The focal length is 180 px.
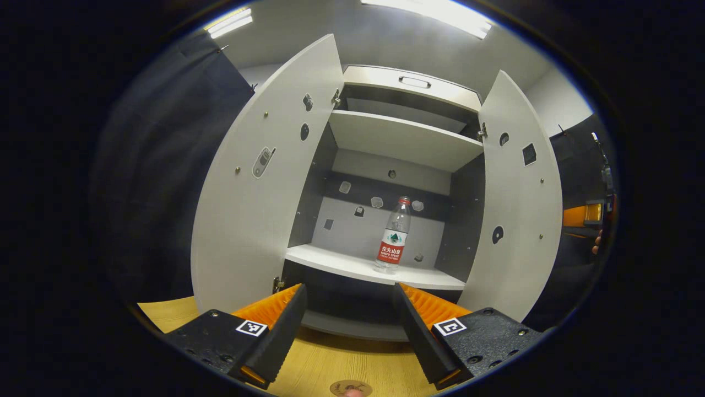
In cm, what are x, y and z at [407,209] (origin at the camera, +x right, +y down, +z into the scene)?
(14.5, 2.4, 43.7)

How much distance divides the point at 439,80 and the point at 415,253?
73.6 centimetres

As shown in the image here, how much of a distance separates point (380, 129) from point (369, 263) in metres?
0.468

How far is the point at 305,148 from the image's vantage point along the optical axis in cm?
36.5

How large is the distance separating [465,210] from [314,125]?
510 millimetres

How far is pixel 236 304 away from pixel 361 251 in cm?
49.7

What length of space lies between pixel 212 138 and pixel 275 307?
92.9 centimetres

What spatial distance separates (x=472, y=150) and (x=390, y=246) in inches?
15.68

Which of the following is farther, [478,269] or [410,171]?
[410,171]

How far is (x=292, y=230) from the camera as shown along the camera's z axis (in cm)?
43.8

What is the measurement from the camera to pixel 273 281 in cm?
33.3

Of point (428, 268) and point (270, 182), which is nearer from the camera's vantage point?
point (270, 182)

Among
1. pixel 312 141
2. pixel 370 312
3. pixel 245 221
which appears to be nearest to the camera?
pixel 245 221

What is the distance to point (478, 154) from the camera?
417mm

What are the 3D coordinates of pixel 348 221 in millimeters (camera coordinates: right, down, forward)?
(-12, 84, 653)

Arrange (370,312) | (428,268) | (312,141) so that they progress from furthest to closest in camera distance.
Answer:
(428,268) → (370,312) → (312,141)

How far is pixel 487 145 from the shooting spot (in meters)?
0.355

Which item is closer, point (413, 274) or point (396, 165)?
point (413, 274)

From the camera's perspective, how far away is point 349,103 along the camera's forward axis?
1.849 ft

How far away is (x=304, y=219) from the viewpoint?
20.47 inches

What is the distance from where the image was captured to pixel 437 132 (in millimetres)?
404

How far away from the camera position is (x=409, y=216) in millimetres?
437

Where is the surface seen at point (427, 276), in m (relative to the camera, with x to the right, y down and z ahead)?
(0.221, 0.247, 0.435)
